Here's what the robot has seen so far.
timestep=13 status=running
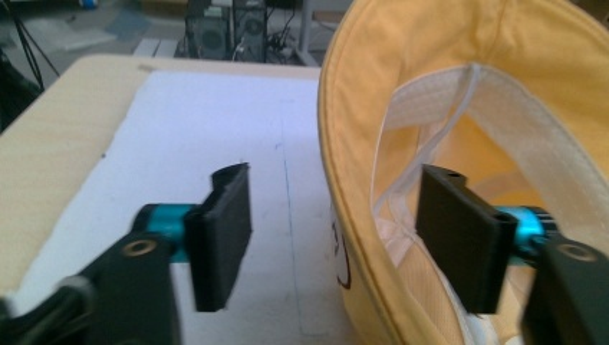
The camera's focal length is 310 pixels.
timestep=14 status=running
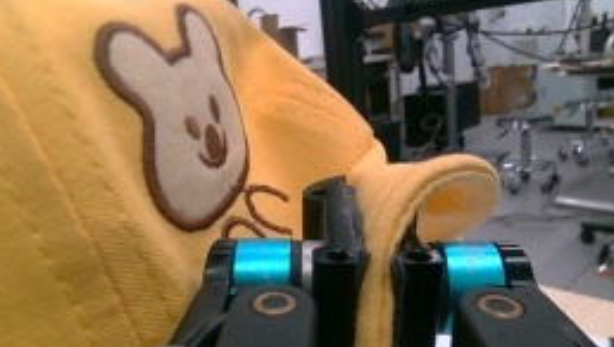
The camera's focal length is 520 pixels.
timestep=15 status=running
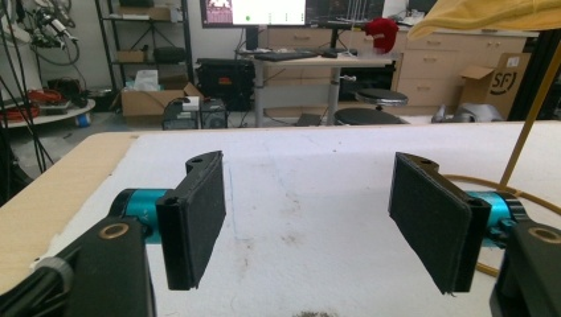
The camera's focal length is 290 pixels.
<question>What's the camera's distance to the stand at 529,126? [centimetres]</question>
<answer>22.1</answer>
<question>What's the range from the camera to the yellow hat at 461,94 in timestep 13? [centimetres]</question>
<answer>16.3</answer>
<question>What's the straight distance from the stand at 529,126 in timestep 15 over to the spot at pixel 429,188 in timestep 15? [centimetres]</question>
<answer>20.9</answer>
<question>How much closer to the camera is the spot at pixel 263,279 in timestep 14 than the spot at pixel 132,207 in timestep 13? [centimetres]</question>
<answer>10.7</answer>
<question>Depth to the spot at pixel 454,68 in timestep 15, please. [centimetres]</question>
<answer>283.3</answer>
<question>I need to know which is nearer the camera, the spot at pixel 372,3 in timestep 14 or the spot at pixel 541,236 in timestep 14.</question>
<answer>spot at pixel 372,3 in timestep 14</answer>
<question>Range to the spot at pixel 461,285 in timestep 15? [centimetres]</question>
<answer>7.2</answer>
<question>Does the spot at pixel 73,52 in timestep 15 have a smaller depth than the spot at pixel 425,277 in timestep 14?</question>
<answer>No.</answer>
